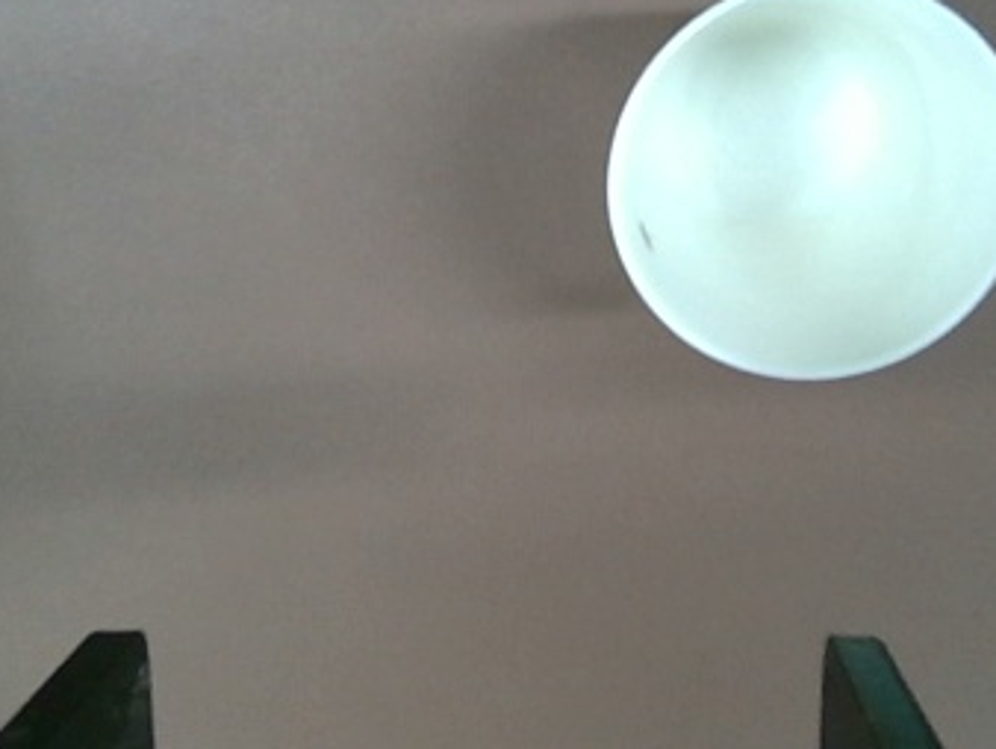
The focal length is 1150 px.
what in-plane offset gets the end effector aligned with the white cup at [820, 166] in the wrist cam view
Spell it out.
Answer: right: eight centimetres, up: eight centimetres
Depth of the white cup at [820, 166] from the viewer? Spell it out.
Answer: twenty-nine centimetres
